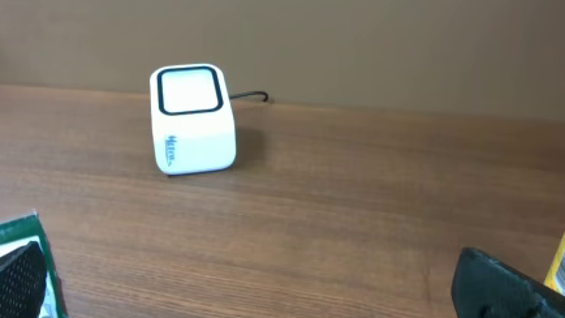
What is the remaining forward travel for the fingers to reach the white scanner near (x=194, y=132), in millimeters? 333
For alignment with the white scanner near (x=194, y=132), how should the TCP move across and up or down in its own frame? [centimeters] 6.2 left; 13.7 down
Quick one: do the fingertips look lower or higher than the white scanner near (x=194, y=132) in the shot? lower
